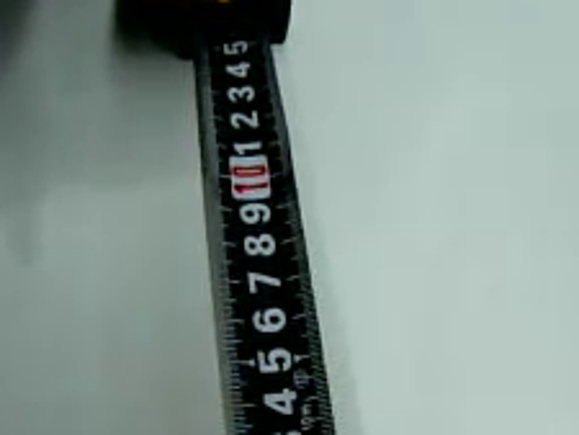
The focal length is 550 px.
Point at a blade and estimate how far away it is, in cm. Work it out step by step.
Location: (268, 292)
Edges: (225, 320), (312, 308)
Apparent size = √((312 − 225)² + (320 − 308)²) = 88 px
Actual size ≈ 2.0 cm
Distance = focal length × actual size ÷ apparent size = 550 × 2.0 ÷ 88 = 12.5 cm
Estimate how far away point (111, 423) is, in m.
0.138
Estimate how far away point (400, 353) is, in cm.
13.9
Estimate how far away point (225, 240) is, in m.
0.130
